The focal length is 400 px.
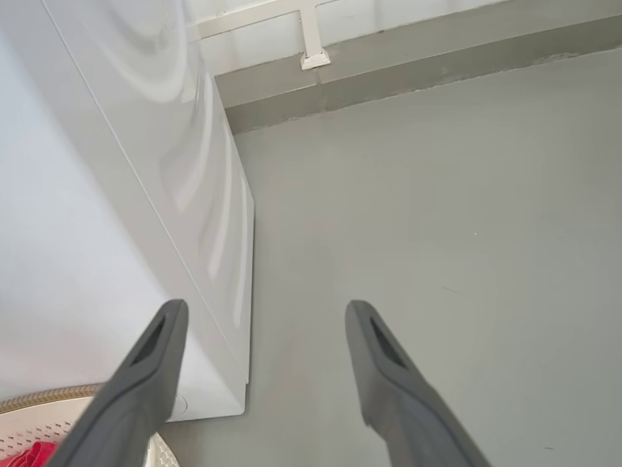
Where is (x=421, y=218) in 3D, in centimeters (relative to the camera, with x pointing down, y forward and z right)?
(-2.1, 65.2, 16.7)

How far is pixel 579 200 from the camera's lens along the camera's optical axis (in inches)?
24.38

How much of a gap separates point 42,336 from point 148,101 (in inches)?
8.43

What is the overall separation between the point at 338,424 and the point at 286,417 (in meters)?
0.06

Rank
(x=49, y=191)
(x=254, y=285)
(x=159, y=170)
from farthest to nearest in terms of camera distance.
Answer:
(x=254, y=285) > (x=159, y=170) > (x=49, y=191)

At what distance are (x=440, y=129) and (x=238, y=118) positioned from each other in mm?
443

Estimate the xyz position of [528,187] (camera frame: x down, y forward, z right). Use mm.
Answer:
(-67, 658, 322)

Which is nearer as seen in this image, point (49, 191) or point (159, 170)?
point (49, 191)

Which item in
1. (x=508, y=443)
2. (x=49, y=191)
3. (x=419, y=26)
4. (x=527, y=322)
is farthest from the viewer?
(x=419, y=26)

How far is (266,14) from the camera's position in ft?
3.11

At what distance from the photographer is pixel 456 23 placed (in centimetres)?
103.6

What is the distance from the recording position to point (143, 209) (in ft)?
0.90

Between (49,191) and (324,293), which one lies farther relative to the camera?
(324,293)

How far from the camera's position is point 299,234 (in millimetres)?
679

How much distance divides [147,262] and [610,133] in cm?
75.5

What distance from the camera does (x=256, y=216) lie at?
2.426ft

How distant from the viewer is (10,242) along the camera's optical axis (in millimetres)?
238

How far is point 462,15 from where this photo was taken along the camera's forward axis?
42.06 inches

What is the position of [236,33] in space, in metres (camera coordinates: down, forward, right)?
(-0.495, 1.039, -0.188)

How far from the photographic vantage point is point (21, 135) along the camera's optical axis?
0.20 m

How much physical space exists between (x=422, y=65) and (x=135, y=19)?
0.73 meters

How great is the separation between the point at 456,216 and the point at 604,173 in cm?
21.6

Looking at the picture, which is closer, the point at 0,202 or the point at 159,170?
the point at 0,202
